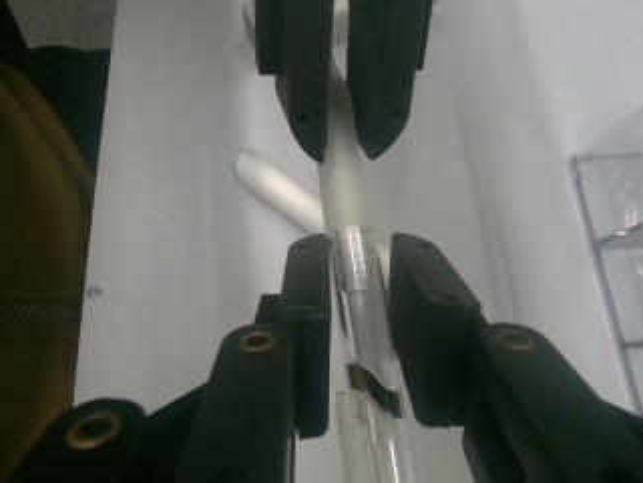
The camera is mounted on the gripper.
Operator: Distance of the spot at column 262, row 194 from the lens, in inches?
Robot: About 6.6 in from the camera.
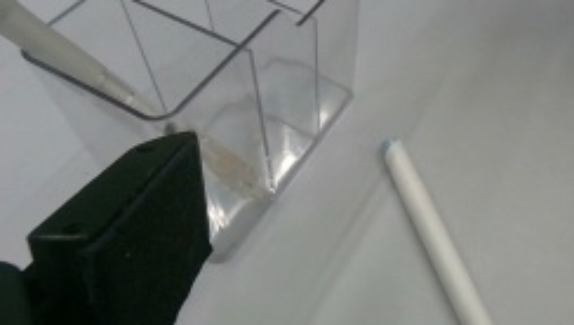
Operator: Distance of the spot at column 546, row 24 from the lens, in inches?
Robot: About 12.6 in from the camera.
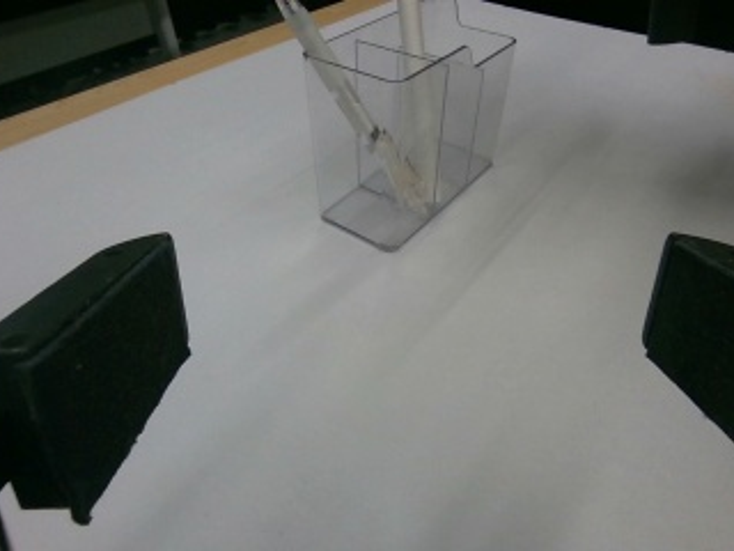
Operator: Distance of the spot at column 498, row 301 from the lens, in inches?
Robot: About 10.3 in from the camera.
